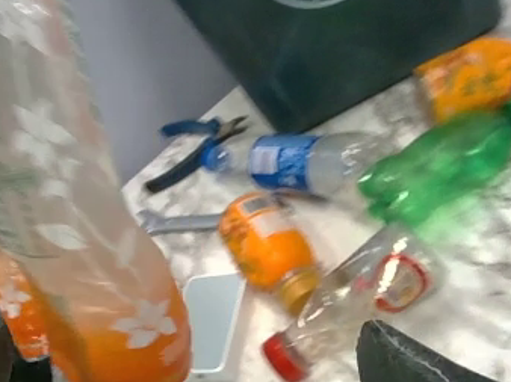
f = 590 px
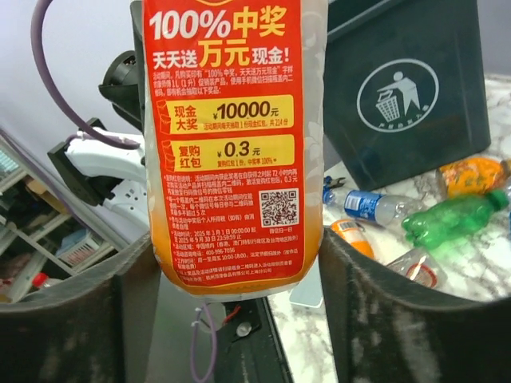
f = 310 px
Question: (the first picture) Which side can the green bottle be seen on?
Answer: right

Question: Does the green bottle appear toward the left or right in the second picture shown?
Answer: right

